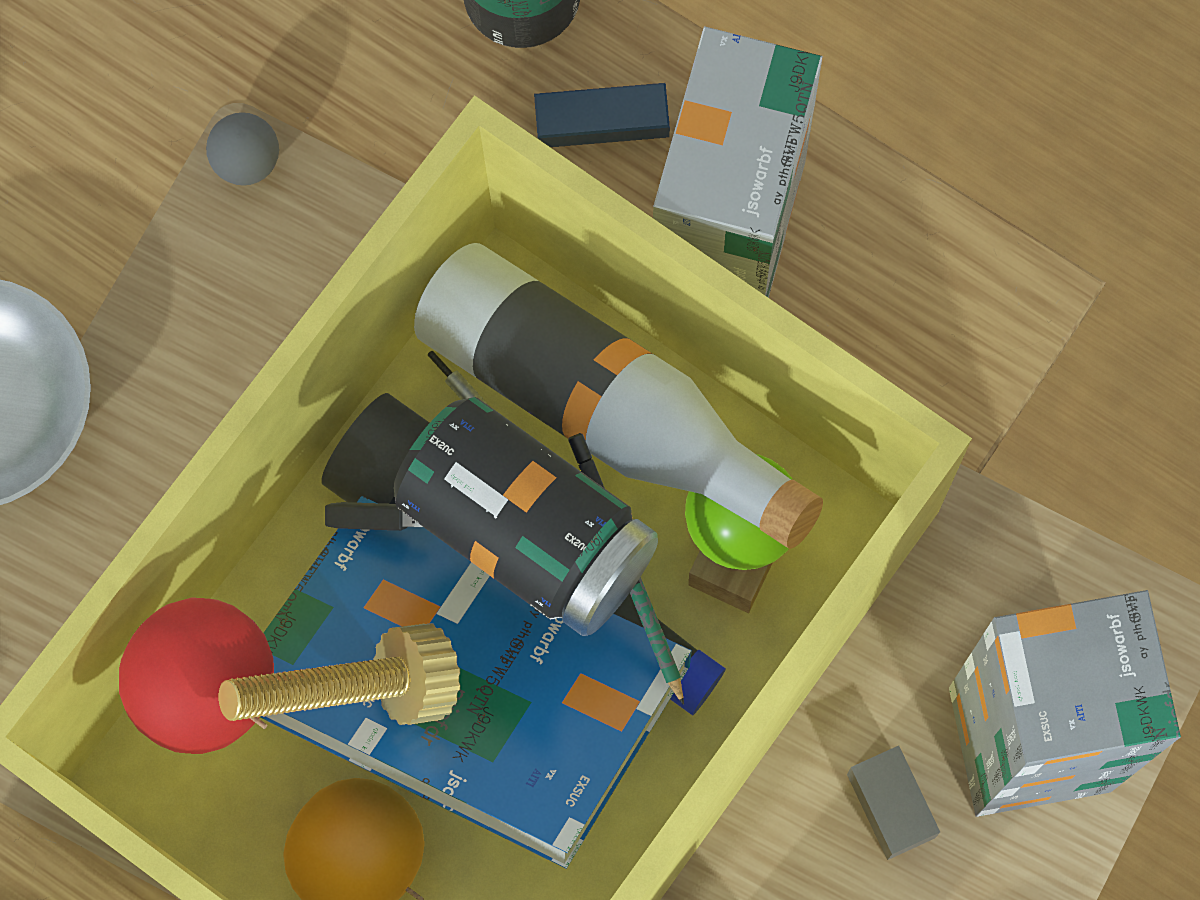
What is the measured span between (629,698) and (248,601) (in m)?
0.23

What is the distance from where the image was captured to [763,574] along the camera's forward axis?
1571 mm

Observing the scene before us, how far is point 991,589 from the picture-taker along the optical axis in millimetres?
1607

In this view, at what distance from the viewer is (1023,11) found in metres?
2.66

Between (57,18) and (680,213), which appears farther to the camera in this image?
(57,18)

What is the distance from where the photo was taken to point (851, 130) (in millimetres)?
1669

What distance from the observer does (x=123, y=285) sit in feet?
5.42

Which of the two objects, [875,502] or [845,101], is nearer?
[875,502]

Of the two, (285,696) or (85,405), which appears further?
(85,405)

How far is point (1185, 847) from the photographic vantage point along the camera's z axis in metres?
2.49

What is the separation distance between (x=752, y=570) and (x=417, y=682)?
0.21 metres

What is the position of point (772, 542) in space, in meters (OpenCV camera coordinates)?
(0.088, 0.047, 1.527)

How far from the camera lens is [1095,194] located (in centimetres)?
261.9

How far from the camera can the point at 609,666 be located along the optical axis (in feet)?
4.95

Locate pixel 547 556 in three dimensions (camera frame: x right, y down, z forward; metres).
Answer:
(-0.025, 0.051, 1.436)

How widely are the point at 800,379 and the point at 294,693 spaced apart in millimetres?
304

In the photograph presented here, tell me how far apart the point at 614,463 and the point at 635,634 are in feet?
0.29
